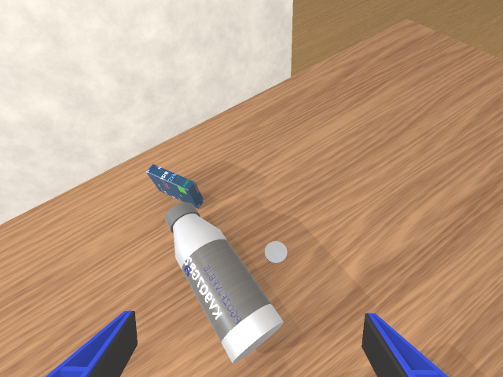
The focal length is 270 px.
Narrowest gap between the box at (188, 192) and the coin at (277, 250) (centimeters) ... 8 cm
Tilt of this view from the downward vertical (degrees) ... 34 degrees
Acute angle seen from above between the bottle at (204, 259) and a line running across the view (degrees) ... 55 degrees
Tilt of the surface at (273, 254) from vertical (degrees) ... 90 degrees
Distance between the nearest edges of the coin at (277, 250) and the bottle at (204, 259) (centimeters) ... 3 cm
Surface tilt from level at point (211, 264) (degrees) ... 1 degree
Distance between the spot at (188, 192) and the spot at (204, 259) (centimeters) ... 8 cm
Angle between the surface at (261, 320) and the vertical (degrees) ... 65 degrees
